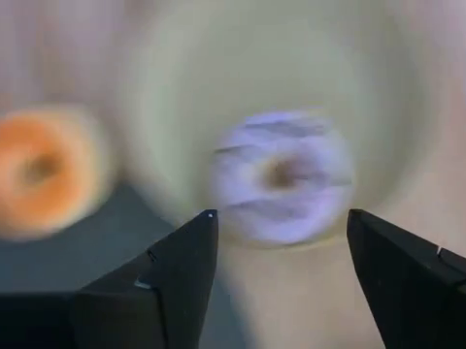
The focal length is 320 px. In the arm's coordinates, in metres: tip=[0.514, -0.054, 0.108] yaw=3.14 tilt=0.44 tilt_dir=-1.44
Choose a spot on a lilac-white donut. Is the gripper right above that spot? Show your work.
Lilac-white donut: at (281, 179)
Where the gripper would land: (285, 213)
Gap right in the picture ≈ -0.003 m
Gap up in the picture ≈ 0.020 m
Picture right, in the arm's axes = (cos(yaw), sin(yaw)) = (cos(3.14), sin(3.14)) = (-1.000, 0.002)
Picture up, in the arm's axes = (-sin(yaw), cos(yaw)) = (-0.002, -1.000)
Move = gap right × picture right + gap up × picture up = -0.003 × (-1.000, 0.002) + 0.020 × (-0.002, -1.000) = (0.003, -0.020) m
New position = tip + move = (0.514, -0.054) + (0.003, -0.020) = (0.517, -0.074) m
Distance to move = √(0.003² + (-0.020)²) = 0.02022 m
Lined up (within 0.02 m)? 0.02022 ≥ 0.02, so no
